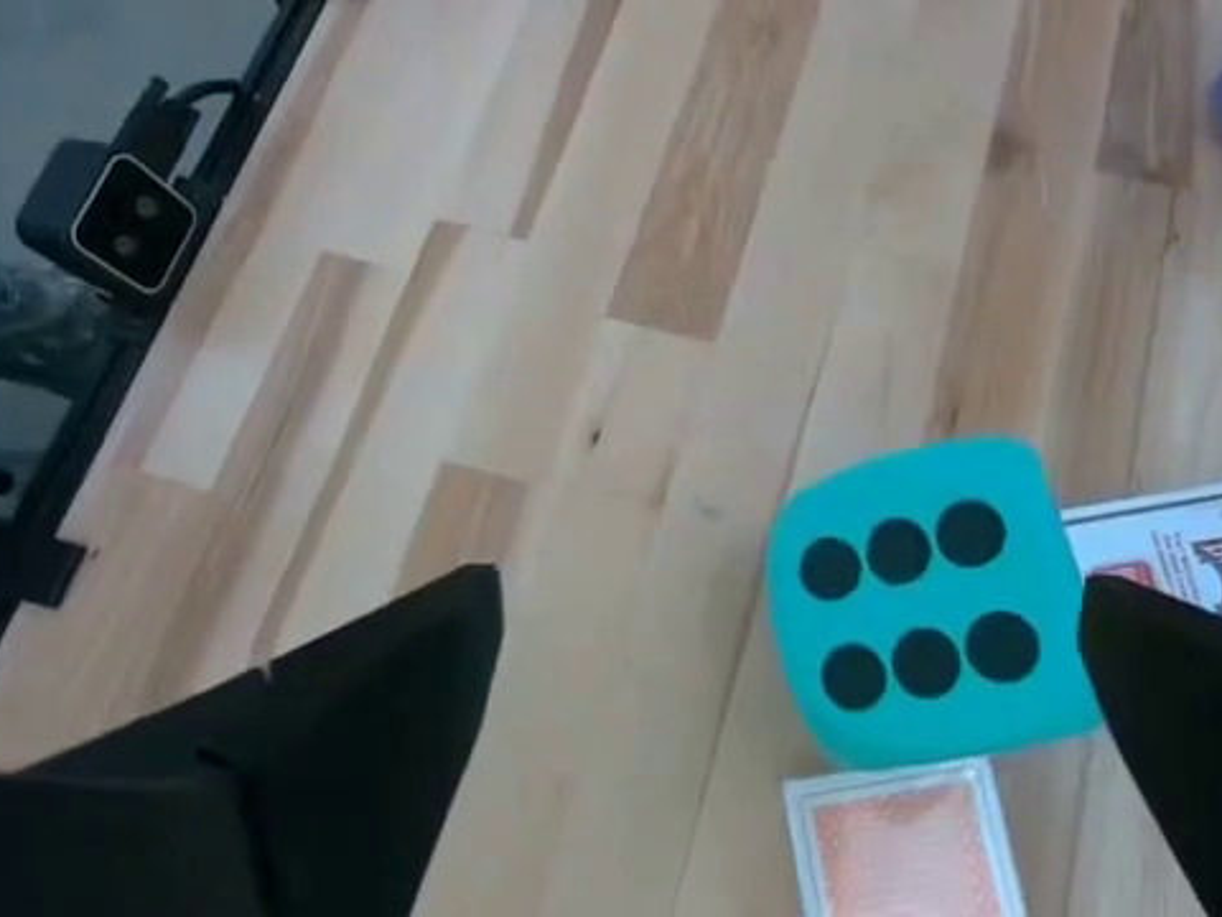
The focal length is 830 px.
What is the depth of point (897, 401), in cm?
31.8
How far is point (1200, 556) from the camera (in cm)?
27.4
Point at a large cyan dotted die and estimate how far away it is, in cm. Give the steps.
Position in the image: (922, 569)
Opposite edges: (894, 453), (961, 754)
Apparent span = sqrt((961 - 894)^2 + (754 - 453)^2) = 308 px
Physical span ≈ 7.7 cm
Distance = focal length * physical span / apparent span = 830 * 7.7 / 308 = 20.8 cm
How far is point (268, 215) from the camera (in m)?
0.360
